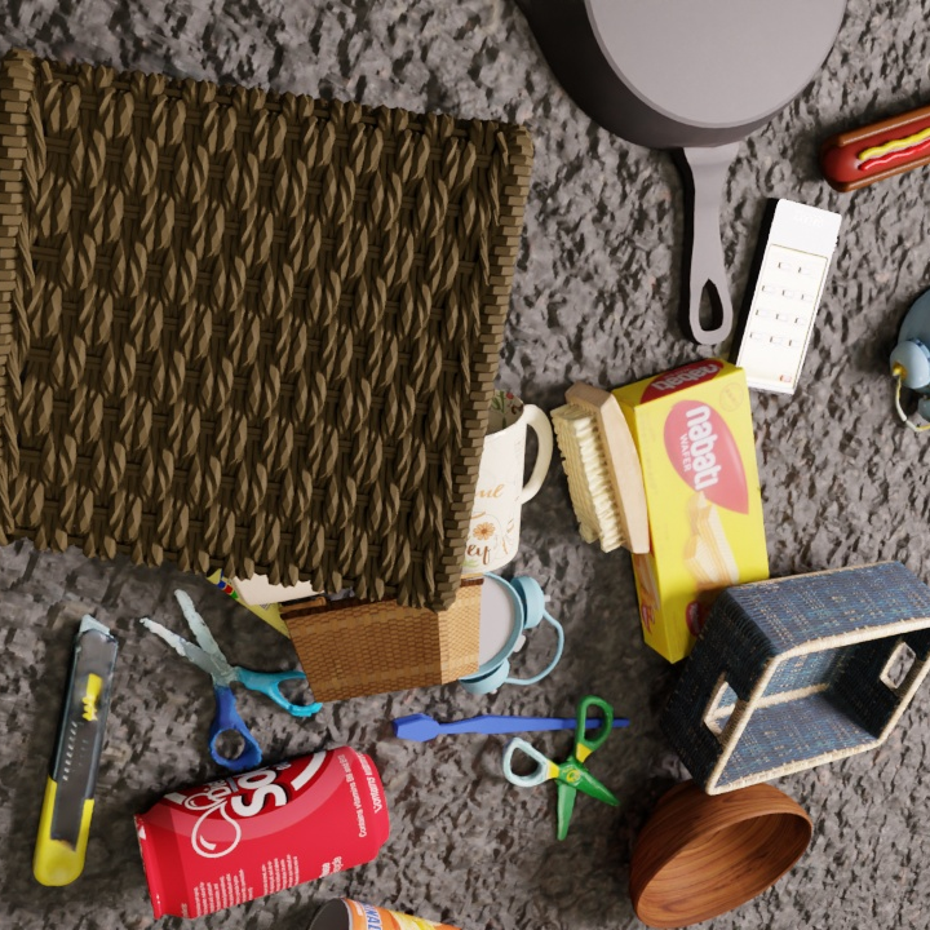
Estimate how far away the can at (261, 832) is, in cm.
73.6
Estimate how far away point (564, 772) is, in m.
0.86
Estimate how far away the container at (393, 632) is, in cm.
70.7
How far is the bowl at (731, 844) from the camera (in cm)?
90.2
